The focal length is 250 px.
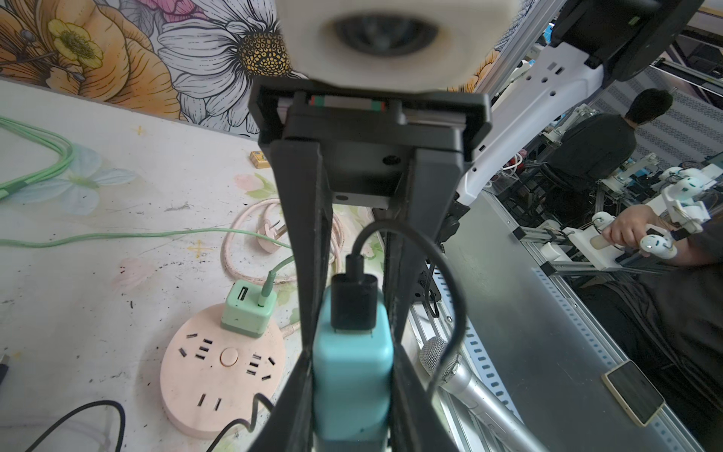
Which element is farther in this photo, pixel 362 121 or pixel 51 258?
pixel 51 258

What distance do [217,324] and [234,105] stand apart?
436mm

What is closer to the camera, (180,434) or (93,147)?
(180,434)

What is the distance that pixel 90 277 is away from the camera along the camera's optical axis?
24.7 cm

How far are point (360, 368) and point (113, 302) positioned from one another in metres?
0.287

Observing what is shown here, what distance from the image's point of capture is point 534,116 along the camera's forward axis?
11.98 inches

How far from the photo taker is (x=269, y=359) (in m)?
0.241

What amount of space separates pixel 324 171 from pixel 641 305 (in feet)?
3.608

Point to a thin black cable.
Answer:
[449,274]

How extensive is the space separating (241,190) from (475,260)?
492 millimetres

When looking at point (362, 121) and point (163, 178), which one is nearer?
point (362, 121)

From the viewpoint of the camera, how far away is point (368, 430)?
0.270ft

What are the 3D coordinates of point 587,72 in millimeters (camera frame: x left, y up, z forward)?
(-253, 145, 273)

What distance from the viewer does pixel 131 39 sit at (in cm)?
41.4

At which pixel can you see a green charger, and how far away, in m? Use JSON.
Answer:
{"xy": [246, 309], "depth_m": 0.218}

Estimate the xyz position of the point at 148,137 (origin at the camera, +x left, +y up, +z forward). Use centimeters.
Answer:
(31.5, 11.5, 39.1)

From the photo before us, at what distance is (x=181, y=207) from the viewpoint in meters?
0.339

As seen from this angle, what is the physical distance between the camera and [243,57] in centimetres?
47.0

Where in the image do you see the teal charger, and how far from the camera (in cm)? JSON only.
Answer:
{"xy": [353, 376], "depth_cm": 7.7}

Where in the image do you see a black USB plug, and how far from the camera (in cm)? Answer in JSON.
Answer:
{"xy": [354, 301], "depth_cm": 8.1}

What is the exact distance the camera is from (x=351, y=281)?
0.081 metres
